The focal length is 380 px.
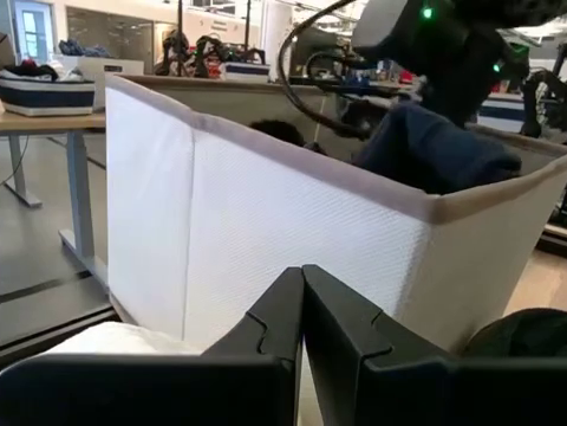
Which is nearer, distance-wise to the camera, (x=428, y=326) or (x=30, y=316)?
(x=428, y=326)

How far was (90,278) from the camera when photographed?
1877mm

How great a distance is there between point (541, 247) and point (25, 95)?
1592mm

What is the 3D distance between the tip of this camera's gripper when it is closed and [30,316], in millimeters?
1856

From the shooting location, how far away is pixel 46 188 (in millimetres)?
3049

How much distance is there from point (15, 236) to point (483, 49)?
103.87 inches

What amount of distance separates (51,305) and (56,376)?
1.940m

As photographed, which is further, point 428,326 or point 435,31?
point 435,31

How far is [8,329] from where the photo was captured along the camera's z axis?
147.1 centimetres

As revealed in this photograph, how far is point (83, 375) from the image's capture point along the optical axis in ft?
0.111

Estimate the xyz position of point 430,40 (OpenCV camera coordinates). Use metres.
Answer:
(0.108, -0.127, 0.286)

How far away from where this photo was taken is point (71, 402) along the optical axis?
34 millimetres

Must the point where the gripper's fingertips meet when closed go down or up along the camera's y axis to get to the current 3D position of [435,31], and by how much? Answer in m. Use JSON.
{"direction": "up", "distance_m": 0.153}

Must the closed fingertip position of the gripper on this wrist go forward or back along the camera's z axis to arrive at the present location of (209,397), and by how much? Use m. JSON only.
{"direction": "back", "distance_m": 0.075}

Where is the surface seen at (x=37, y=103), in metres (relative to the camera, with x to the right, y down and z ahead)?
(-0.890, -0.396, 1.339)

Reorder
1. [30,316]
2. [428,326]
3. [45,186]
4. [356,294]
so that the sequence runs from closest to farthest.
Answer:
[356,294] → [428,326] → [30,316] → [45,186]

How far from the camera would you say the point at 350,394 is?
6.9 cm

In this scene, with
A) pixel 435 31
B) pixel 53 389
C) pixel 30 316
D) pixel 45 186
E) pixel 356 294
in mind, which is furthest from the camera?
pixel 45 186

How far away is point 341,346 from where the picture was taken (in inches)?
2.80

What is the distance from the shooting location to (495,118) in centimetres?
264.8

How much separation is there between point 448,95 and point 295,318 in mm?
296

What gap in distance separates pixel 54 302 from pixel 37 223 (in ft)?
3.367

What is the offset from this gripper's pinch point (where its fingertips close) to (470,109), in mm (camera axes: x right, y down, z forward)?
(148, -105, 209)

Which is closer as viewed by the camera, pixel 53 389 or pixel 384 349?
pixel 53 389

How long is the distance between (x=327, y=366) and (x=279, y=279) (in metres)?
0.023

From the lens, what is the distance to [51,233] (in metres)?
2.311

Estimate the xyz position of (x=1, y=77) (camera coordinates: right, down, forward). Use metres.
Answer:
(-1.004, -0.483, 1.313)
